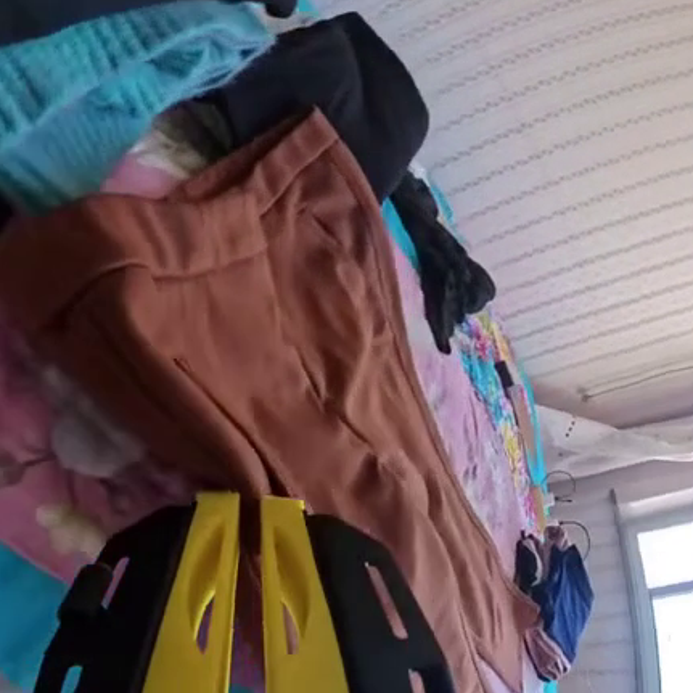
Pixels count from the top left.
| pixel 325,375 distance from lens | 39.1 cm |
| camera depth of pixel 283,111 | 40.0 cm |
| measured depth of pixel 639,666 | 138.7 cm |
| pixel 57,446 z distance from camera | 18.3 cm |
